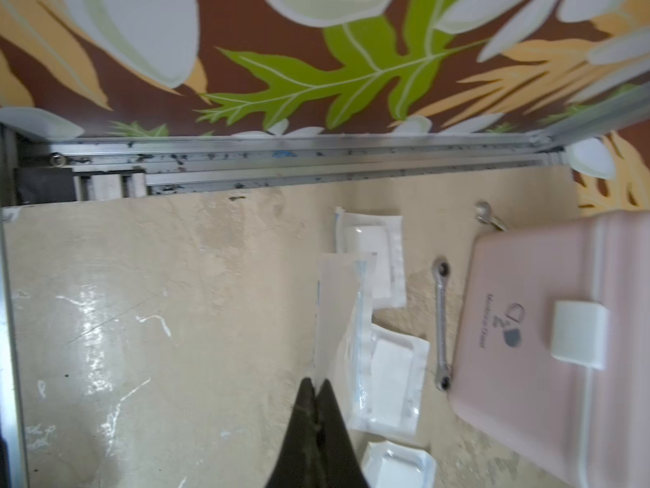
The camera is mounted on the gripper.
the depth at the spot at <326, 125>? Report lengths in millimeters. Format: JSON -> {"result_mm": 312}
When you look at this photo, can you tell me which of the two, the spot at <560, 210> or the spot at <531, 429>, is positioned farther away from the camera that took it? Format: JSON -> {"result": "spot at <560, 210>"}
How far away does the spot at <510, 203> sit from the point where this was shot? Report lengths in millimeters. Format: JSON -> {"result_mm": 397}
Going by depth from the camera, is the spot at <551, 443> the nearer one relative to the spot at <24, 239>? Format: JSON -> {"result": false}
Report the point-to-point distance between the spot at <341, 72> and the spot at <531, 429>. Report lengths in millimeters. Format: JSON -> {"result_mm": 317}
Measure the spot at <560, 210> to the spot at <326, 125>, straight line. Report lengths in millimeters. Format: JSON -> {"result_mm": 398}
